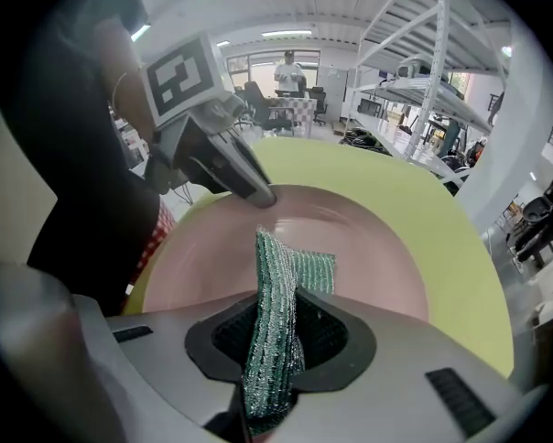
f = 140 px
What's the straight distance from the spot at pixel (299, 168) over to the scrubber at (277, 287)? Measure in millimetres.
Best guess: 265 mm.
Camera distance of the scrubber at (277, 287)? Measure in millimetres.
91 mm.
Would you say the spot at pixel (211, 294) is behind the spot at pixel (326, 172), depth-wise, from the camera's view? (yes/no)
no
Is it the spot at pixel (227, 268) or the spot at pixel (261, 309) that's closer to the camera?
Pretty sure it's the spot at pixel (261, 309).
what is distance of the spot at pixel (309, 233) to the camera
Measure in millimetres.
Roughly 167 mm from the viewpoint.
